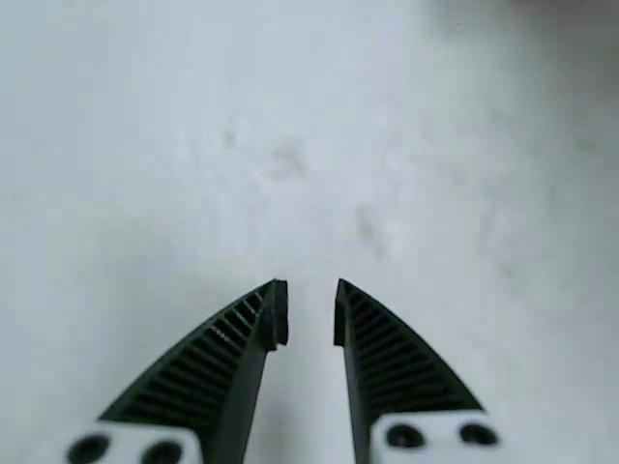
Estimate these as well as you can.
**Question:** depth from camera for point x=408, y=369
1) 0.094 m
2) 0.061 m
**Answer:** 1)

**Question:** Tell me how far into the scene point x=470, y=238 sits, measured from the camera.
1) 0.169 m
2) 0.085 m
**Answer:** 1)

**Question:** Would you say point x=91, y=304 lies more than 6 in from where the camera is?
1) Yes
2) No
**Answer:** 1)

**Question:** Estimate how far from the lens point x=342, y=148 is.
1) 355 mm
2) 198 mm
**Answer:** 2)

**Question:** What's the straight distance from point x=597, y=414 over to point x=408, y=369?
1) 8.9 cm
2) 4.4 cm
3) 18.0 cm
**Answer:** 1)

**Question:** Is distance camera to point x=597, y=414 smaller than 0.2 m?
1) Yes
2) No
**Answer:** 1)

